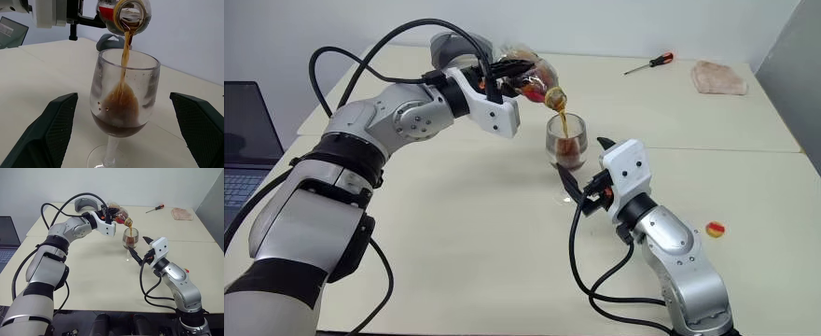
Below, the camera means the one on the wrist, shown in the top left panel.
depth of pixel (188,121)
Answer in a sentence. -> The range from the camera to pixel (188,121) is 8.0 centimeters.
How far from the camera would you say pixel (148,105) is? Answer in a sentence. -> Pixel (148,105) is at a depth of 13.7 centimeters.
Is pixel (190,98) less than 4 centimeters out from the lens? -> No
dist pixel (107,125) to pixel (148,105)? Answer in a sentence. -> The vector from pixel (107,125) to pixel (148,105) has a length of 4.6 centimeters.
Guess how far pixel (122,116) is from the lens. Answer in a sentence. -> From the viewpoint of this photo, pixel (122,116) is 13.1 centimeters away.
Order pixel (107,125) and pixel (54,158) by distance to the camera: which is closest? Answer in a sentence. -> For pixel (107,125) versus pixel (54,158), closer to the camera is pixel (54,158).
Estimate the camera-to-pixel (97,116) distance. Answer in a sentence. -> In camera coordinates, pixel (97,116) has a depth of 14.3 centimeters.
